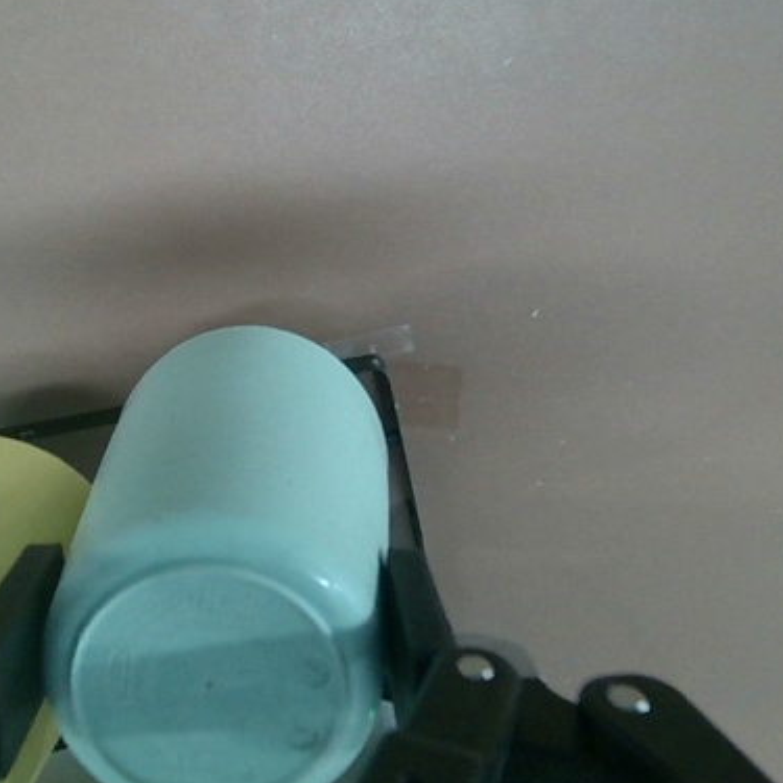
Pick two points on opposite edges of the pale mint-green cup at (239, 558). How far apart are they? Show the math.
Actual span ≈ 5.4 cm
Edges: (67, 558), (383, 558)
Span in the image = 383 - 67 = 316 px
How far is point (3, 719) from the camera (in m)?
0.121
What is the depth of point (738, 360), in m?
0.277
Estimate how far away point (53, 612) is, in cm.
13.3
